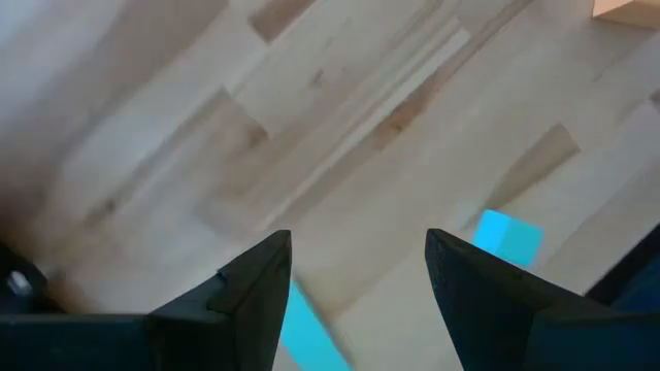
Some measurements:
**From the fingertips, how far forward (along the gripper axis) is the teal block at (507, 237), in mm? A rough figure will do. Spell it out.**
One hundred seven millimetres

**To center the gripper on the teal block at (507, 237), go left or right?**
Right

